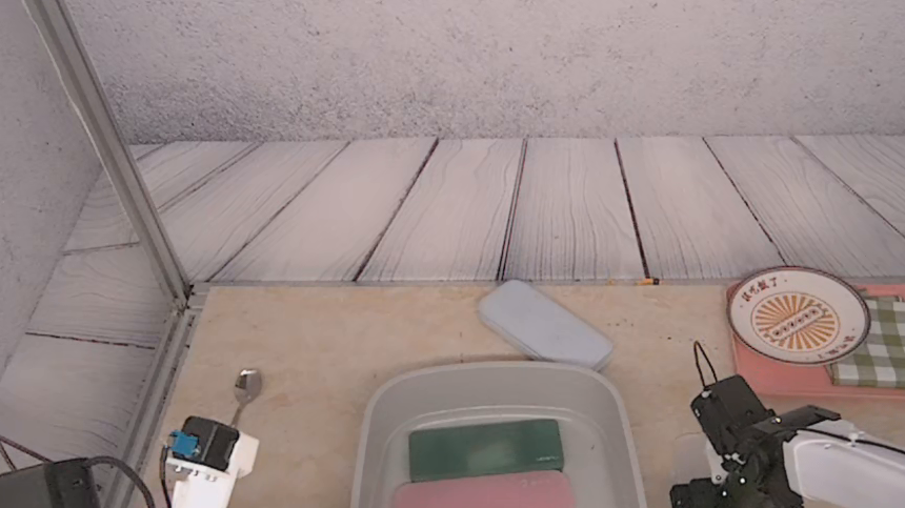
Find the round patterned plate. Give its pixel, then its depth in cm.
(785, 315), 117.8 cm
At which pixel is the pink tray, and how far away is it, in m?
(904, 340), 1.149 m
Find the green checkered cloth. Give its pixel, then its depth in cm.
(899, 348), 113.1 cm
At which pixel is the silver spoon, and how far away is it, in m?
(247, 381), 1.101 m
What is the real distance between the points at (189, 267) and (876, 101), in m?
1.021
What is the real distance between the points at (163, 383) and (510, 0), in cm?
71.3
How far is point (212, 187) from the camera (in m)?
1.138
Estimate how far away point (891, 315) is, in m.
1.175
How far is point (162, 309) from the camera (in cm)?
125.8
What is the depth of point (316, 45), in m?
0.979
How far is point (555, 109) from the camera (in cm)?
105.1
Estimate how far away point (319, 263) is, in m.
1.247
